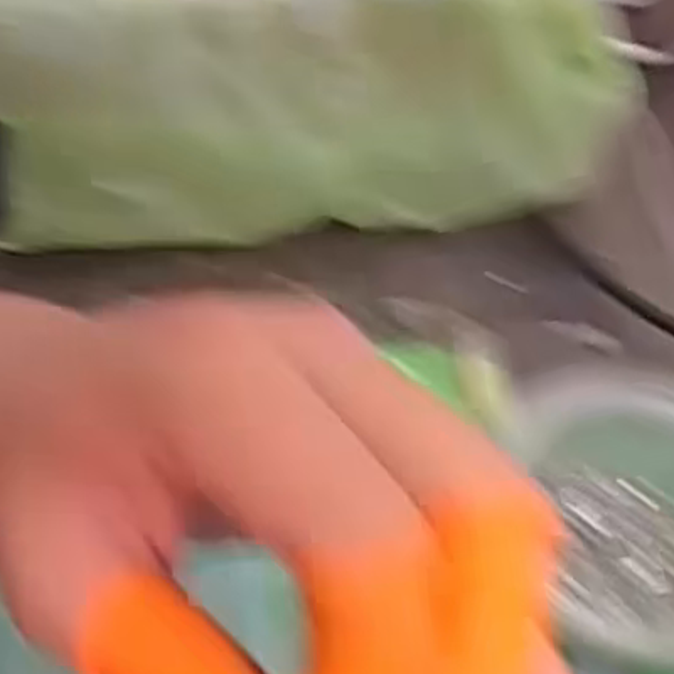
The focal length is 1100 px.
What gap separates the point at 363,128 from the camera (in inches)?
17.26

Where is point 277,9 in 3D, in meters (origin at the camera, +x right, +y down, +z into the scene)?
(-0.022, -0.118, 0.399)

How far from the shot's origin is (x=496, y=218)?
46.5cm

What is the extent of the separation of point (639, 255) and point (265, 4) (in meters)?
0.200

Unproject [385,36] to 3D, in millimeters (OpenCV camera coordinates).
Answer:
(18, -112, 415)

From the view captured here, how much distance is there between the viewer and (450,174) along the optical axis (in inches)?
17.90

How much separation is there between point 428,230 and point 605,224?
2.98 inches

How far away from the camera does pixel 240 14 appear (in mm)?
395

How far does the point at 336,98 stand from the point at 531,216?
96 mm

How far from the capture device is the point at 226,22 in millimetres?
398

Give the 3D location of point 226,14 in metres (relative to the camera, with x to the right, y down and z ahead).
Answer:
(-0.040, -0.116, 0.397)

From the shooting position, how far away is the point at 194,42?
403 millimetres

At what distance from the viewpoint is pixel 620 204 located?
47.4 cm

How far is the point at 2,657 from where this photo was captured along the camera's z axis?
34.0cm

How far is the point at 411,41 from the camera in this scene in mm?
420

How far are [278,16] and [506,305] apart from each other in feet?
0.492

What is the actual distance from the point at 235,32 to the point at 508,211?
0.455 ft
